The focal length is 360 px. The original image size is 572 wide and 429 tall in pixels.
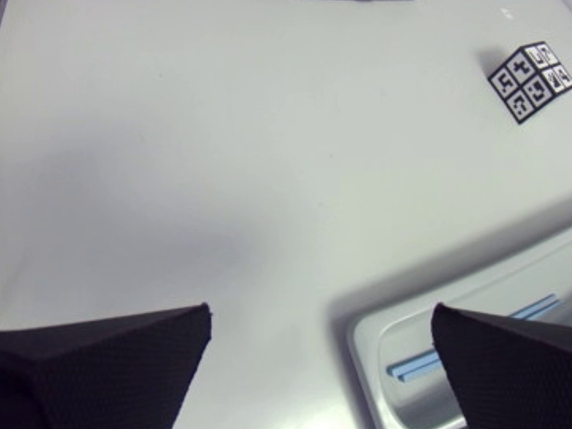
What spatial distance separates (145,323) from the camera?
2.90 inches

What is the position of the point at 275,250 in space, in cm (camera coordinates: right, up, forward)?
(-0.7, -2.3, 23.0)

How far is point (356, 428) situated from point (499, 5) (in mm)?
528

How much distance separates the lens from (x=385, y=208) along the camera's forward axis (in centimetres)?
25.1

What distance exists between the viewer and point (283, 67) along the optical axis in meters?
0.274

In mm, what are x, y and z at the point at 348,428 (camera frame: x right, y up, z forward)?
(37, -138, 202)

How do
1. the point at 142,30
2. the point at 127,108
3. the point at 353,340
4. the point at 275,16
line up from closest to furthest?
1. the point at 353,340
2. the point at 127,108
3. the point at 142,30
4. the point at 275,16

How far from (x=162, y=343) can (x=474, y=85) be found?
35.2 centimetres

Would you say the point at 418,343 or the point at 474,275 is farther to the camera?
the point at 418,343

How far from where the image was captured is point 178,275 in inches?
8.53

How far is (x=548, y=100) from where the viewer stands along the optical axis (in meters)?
0.258

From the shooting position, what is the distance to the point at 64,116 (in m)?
0.235

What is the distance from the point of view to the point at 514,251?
0.848 feet

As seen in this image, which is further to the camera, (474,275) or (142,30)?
(142,30)

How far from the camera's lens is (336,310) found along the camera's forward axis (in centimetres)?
22.5

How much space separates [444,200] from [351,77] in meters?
0.127

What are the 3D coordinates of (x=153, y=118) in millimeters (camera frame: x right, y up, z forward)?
(-98, 69, 245)

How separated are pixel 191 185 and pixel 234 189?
2.9 cm

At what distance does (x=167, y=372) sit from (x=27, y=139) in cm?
24.6

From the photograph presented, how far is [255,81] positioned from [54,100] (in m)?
0.166

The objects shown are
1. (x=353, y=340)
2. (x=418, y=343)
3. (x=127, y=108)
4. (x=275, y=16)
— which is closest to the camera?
(x=353, y=340)

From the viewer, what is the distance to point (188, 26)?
0.902 ft
